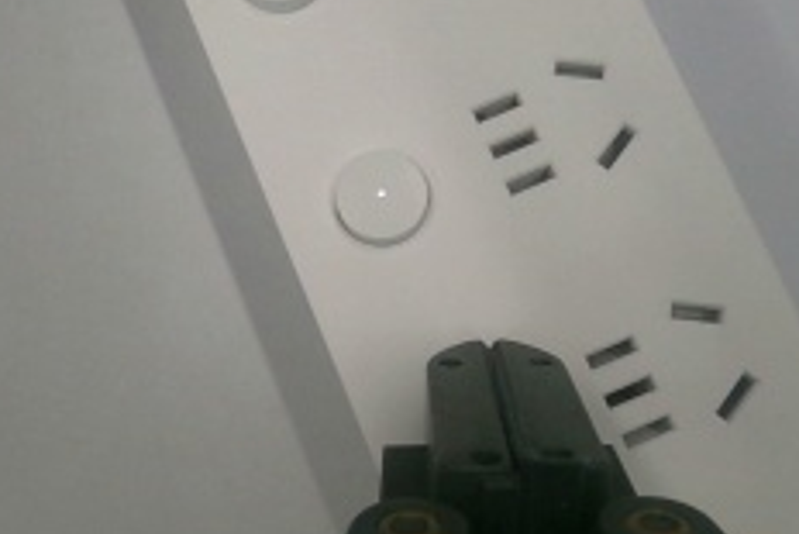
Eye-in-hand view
The round buttons is where the strip has to end up. Which way does it move, left or right?
=> left
is a 3 centimeters opening between the fingers wide enough for one of the round buttons? Answer yes or no.
=> Yes
